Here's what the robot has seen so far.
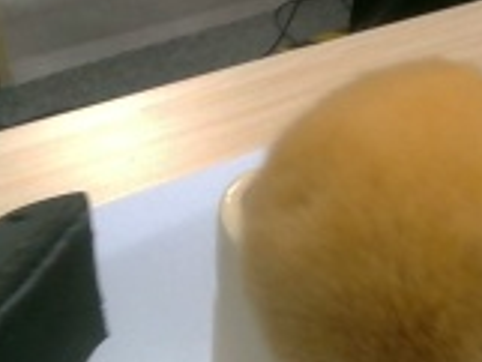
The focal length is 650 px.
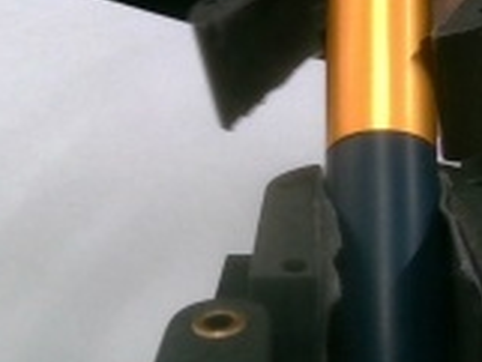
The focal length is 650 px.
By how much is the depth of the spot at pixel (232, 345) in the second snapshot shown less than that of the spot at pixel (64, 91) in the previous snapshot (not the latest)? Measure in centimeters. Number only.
144.5

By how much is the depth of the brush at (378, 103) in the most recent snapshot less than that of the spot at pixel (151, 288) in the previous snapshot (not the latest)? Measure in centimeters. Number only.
18.7

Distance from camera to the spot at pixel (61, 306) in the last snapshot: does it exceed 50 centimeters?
Nope

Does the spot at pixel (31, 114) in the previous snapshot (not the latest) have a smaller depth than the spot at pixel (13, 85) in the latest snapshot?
Nope

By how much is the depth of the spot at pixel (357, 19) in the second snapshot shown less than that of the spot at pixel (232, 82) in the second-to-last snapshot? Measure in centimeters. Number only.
33.0

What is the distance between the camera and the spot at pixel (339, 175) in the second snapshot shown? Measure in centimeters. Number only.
8.4

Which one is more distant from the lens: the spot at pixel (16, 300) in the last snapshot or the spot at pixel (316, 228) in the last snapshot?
spot at pixel (16, 300) in the last snapshot

